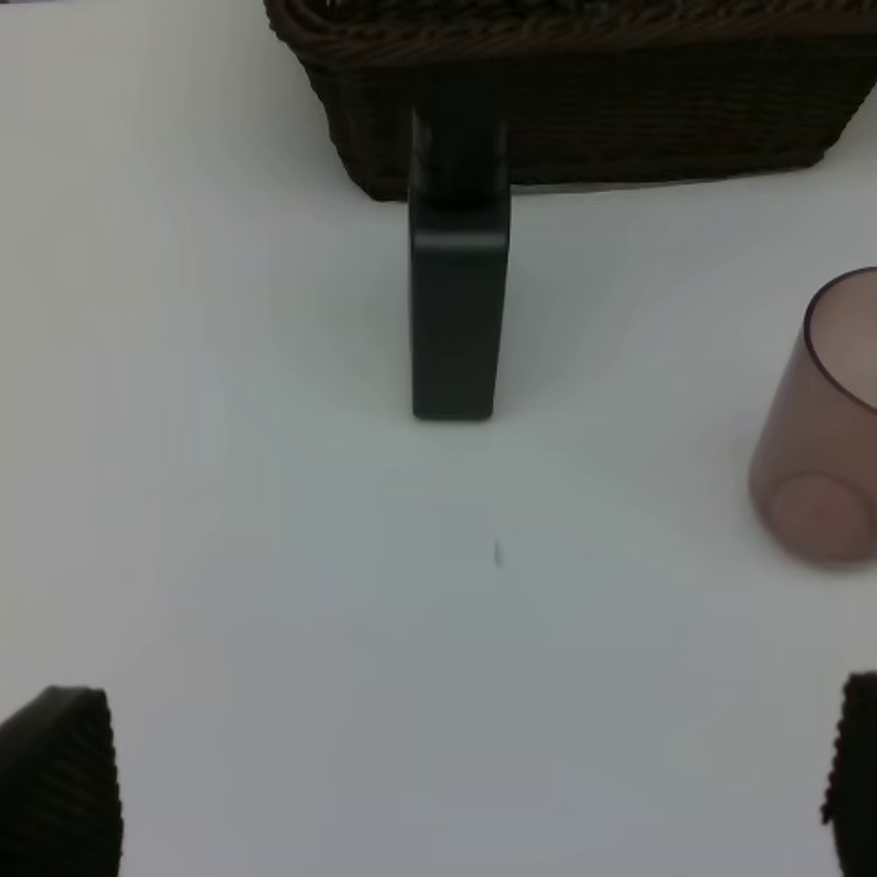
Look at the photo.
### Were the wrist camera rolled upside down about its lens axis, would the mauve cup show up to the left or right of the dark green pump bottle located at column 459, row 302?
left

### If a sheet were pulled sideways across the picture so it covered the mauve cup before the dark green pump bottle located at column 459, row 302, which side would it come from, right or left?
right

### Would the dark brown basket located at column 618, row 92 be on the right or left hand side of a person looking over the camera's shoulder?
right

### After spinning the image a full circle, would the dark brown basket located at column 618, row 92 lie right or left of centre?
right

